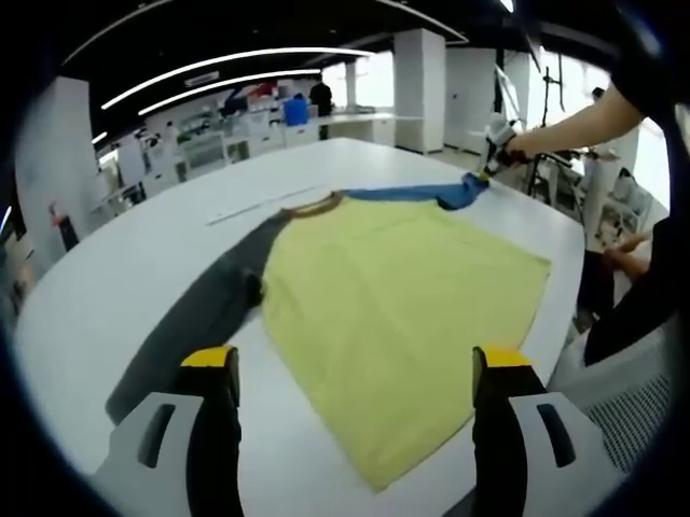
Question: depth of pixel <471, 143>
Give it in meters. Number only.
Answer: 3.963

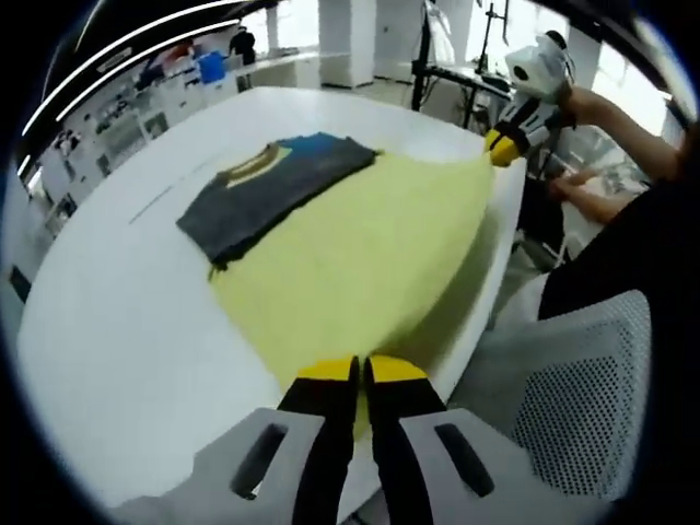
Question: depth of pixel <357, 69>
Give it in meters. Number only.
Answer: 3.112

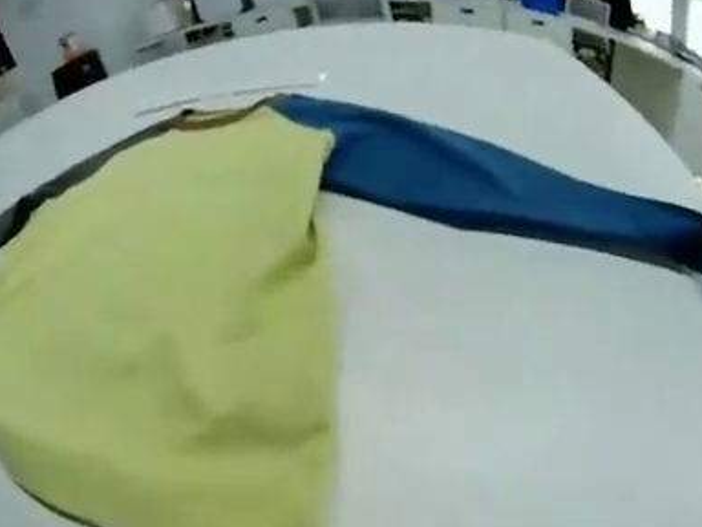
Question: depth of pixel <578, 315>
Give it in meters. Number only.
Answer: 0.167

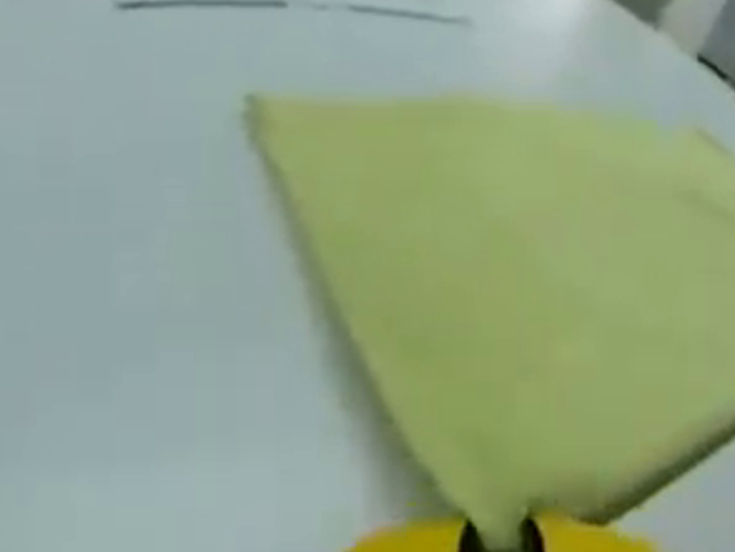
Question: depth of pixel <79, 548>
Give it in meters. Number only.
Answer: 0.102

